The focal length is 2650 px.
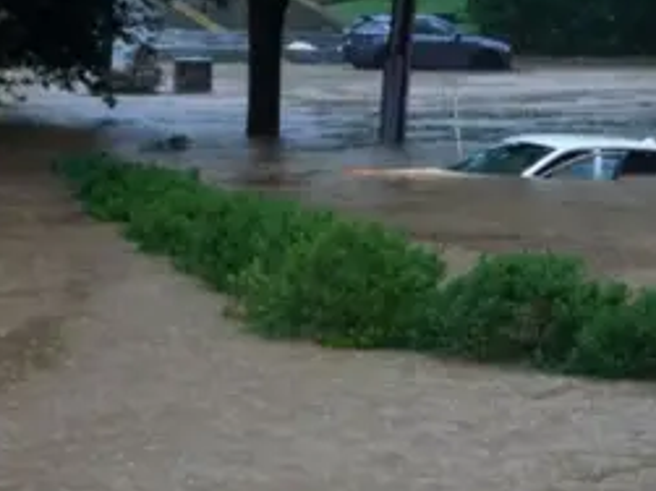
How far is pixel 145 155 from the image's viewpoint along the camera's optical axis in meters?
34.6

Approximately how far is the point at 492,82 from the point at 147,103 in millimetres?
12879

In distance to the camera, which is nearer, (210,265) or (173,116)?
(210,265)

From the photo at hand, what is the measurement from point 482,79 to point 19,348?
4932cm

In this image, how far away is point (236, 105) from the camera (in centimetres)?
5215

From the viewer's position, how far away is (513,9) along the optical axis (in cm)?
7893

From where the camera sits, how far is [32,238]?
23.1m

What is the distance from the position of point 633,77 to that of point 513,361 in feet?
168

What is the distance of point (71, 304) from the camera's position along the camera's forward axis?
1838 cm

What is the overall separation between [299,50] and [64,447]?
6458 centimetres

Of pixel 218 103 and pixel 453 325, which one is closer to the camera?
pixel 453 325

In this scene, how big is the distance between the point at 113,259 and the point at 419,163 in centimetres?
1322

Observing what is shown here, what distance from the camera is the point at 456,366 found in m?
15.1

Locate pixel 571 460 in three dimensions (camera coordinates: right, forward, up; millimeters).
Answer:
(1101, 12020, -977)

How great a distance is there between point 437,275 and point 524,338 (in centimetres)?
144

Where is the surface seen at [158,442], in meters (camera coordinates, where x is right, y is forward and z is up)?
(-0.81, 12.72, -0.94)

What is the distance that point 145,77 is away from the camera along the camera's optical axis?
58.4 meters

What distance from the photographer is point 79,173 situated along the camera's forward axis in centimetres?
2800

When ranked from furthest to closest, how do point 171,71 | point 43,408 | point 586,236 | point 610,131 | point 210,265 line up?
point 171,71 > point 610,131 > point 586,236 > point 210,265 > point 43,408

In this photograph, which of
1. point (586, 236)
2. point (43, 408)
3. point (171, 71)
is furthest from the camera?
point (171, 71)

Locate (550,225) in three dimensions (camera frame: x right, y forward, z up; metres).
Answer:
(2.06, 24.55, 0.18)

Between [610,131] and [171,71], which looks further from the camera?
[171,71]

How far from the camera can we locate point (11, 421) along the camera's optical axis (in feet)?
44.3
